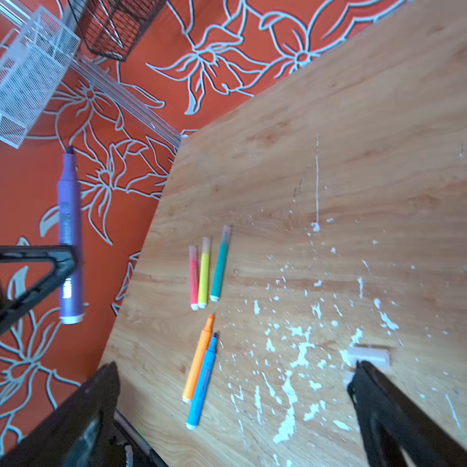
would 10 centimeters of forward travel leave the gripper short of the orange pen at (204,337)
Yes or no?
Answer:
Yes
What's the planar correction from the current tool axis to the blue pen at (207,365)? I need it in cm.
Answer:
Left by 4.1 centimeters, then down by 26.9 centimeters
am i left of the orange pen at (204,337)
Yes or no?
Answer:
No
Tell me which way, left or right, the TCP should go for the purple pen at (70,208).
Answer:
Left
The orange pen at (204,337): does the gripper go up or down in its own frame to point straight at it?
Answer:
Down
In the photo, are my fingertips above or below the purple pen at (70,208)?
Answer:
Below
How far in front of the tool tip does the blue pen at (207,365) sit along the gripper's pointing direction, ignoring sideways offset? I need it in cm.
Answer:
About 20.5 centimeters
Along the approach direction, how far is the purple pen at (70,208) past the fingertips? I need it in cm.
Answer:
About 11.7 centimeters
